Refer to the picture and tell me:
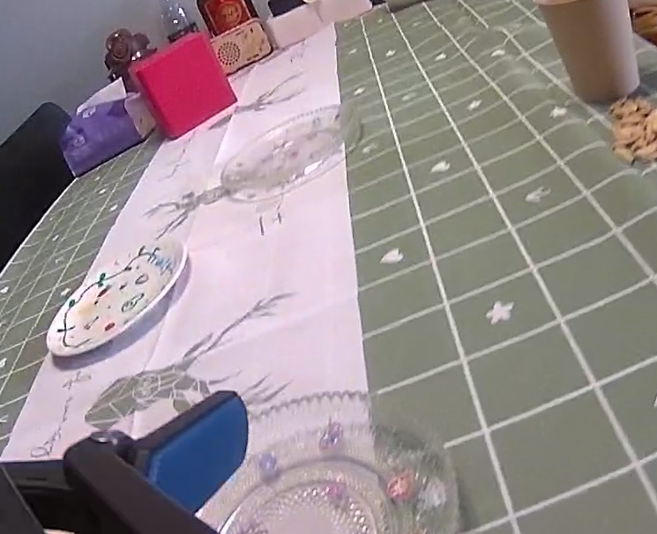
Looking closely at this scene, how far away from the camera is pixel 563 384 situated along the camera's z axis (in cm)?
26.7

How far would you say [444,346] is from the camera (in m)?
0.32

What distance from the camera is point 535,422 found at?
25.9 centimetres

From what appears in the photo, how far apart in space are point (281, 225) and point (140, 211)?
0.28 metres

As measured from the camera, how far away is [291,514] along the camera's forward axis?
0.921 ft

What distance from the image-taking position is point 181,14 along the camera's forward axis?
1.20 m

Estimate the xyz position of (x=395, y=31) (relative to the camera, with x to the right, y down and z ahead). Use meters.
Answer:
(0.088, -0.338, 0.906)

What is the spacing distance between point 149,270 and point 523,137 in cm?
33.3

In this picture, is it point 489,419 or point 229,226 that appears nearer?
point 489,419

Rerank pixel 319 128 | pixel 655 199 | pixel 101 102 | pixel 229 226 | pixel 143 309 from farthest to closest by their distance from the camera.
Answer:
pixel 101 102, pixel 319 128, pixel 229 226, pixel 143 309, pixel 655 199

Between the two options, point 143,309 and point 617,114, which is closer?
point 617,114

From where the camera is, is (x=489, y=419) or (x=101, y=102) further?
(x=101, y=102)

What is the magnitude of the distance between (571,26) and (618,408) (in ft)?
1.01

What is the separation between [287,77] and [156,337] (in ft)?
1.89

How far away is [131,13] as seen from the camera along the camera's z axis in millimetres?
1230

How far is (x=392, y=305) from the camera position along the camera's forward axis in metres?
0.37

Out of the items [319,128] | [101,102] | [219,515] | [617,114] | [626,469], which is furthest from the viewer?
[101,102]

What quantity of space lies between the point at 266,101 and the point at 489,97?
407 millimetres

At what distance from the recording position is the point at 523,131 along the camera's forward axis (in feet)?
1.55

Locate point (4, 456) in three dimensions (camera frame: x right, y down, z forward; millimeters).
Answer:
(-247, 139, 438)

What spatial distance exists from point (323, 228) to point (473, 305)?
17.9cm

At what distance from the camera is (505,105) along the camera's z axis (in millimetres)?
528

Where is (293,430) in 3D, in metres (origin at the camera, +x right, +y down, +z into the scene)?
(-0.019, 0.081, 0.324)
